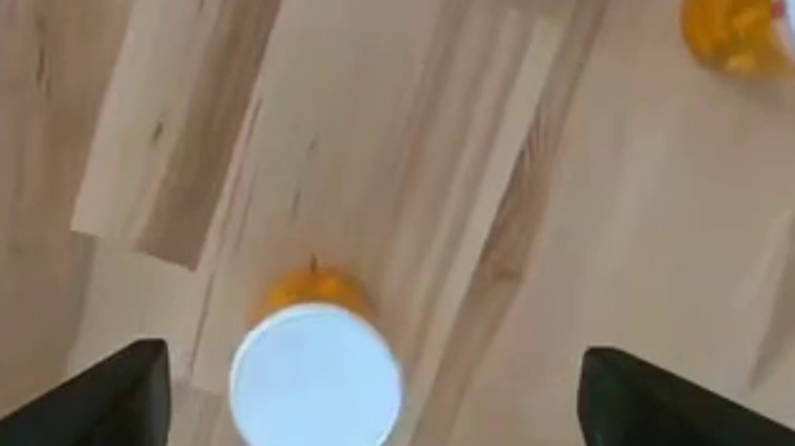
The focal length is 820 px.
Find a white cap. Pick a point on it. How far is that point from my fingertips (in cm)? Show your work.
Where the fingertips would meet: at (389, 389), depth ≈ 11.0 cm
White cap: at (314, 392), depth ≈ 21.2 cm
Ahead = object depth - fingertip depth = 21.2 - 11.0 = 10.2 cm
Right of the fingertips ≈ -1.0 cm
Down from the fingertips ≈ 1.9 cm
Straight-line distance = √(ahead² + right² + down²) = √(10.2² + (-1.0)² + 1.9²) = 10.4 cm
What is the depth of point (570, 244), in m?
0.270
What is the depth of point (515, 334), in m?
0.276
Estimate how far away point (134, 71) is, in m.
0.260
